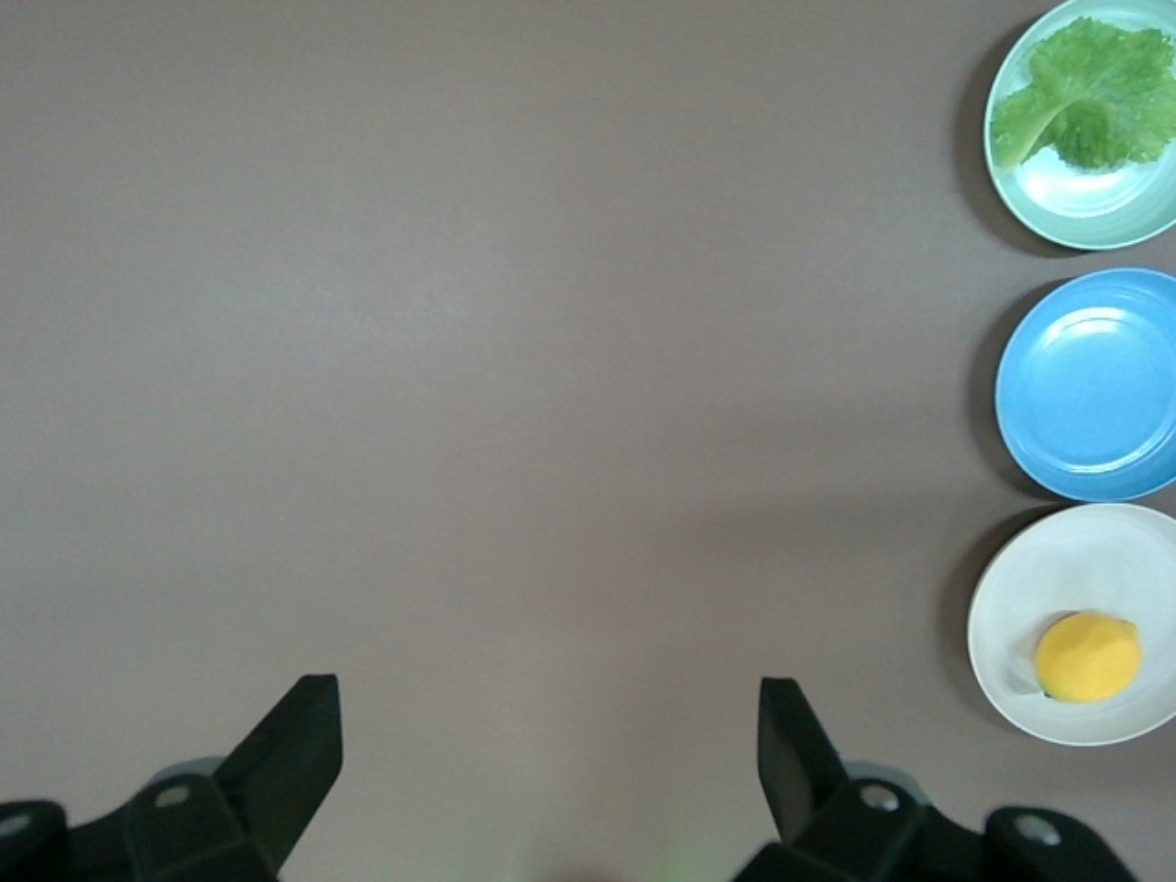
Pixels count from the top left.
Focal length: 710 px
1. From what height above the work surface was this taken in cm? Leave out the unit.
62.8
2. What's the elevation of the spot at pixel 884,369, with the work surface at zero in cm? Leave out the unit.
0.0
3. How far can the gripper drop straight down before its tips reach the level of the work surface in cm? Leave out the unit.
47.5
